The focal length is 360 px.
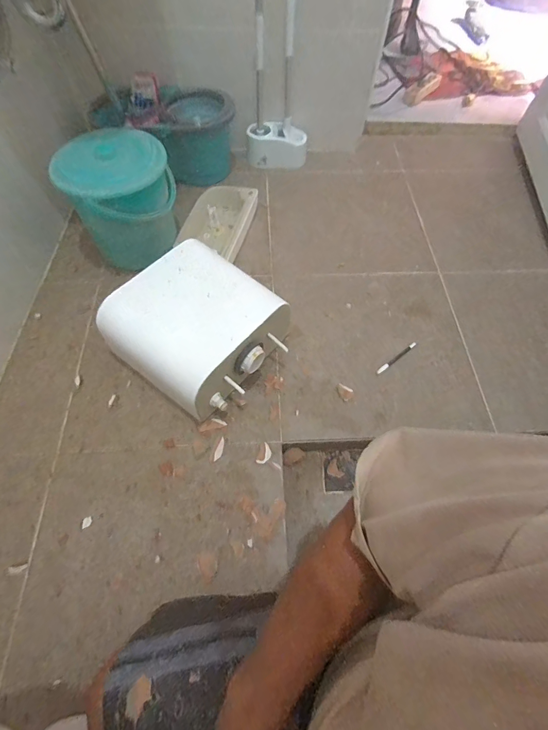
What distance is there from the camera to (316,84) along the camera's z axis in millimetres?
1163

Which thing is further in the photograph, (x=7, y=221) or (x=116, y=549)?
(x=7, y=221)

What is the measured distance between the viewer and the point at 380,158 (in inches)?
51.92

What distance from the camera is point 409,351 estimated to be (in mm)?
933

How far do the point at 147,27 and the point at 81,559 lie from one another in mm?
1385

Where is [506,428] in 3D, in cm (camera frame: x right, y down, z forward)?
(54.5, 15.0, 85.3)

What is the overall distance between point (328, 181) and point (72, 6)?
84.5 centimetres

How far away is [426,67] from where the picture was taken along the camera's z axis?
1445 mm

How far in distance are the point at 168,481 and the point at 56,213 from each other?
86.6 centimetres

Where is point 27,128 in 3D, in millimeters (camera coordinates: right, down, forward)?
(-652, -625, 960)

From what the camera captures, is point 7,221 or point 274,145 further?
point 274,145

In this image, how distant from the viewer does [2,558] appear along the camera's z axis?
2.326ft

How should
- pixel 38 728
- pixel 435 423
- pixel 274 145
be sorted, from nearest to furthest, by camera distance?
pixel 38 728, pixel 435 423, pixel 274 145

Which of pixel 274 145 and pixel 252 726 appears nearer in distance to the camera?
pixel 252 726

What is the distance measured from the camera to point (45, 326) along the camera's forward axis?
960 millimetres

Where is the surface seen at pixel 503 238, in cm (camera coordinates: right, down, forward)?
(80.9, -44.8, 127.9)

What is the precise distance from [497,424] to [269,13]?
125.5 cm

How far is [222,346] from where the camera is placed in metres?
0.759

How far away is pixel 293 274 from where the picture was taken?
105.2 centimetres

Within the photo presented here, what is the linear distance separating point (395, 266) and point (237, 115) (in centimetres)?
73.0

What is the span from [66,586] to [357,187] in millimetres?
1353

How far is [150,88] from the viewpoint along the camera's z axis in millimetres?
1111

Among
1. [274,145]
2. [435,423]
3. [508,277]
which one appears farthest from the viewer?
[274,145]
